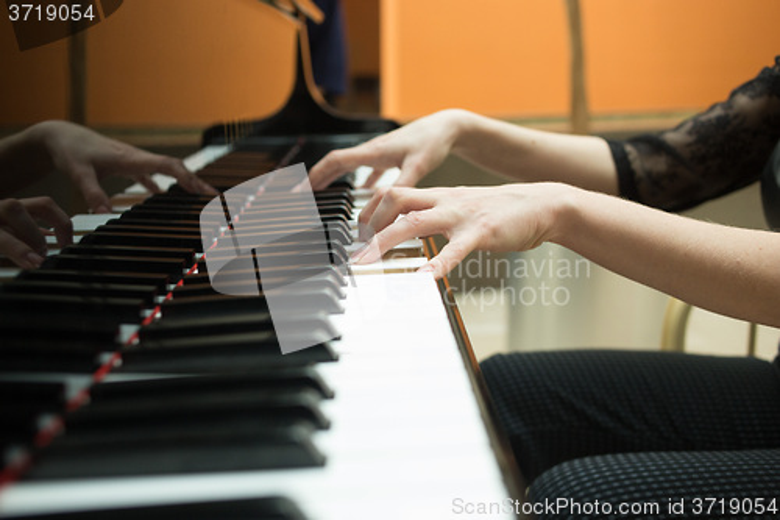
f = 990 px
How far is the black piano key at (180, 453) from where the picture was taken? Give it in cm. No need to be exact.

32 cm

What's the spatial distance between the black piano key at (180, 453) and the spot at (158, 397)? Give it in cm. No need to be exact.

3 cm

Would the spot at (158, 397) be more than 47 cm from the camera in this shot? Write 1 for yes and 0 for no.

0

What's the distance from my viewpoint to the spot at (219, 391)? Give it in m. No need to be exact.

0.34 m

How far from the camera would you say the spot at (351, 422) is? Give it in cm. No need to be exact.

34 cm

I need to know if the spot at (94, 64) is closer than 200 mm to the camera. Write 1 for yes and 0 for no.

0

